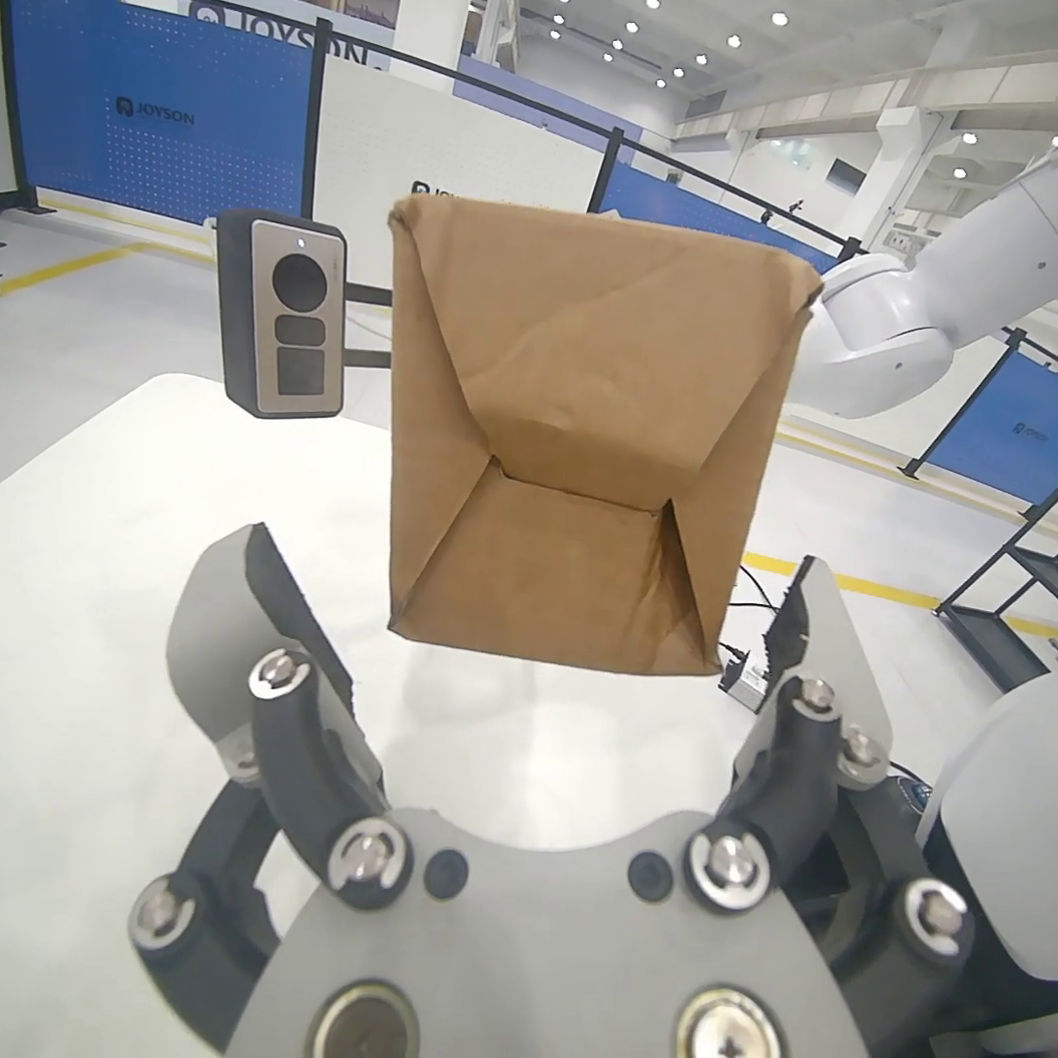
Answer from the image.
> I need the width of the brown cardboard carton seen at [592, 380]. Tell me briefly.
Approximately 74 mm.
